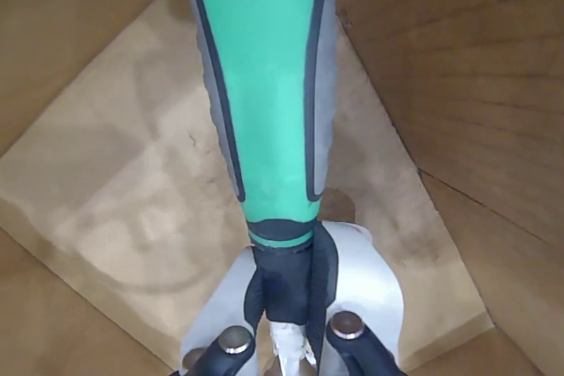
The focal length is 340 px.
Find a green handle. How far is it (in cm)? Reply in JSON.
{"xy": [266, 30], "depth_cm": 6.1}
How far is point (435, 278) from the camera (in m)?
0.236
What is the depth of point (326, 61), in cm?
6.9
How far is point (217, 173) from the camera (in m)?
0.195
